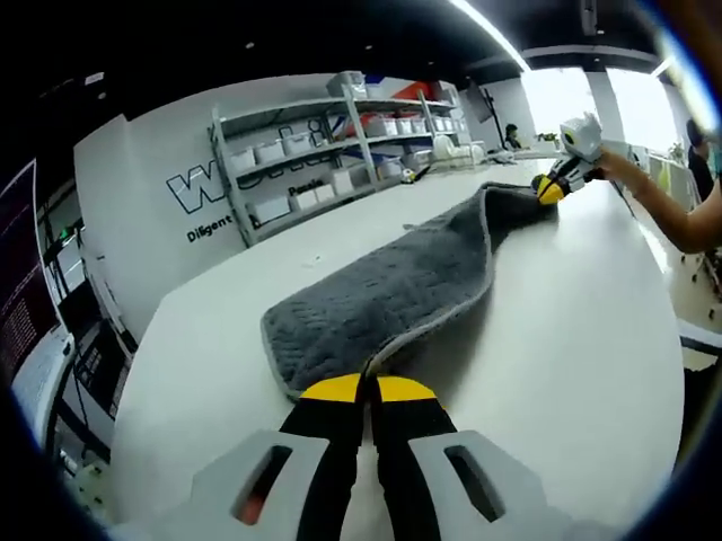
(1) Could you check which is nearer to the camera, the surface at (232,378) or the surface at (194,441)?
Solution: The surface at (194,441).
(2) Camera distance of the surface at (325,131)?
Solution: Around 278.5 centimeters.
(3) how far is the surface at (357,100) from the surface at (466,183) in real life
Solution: Around 226.3 centimeters.
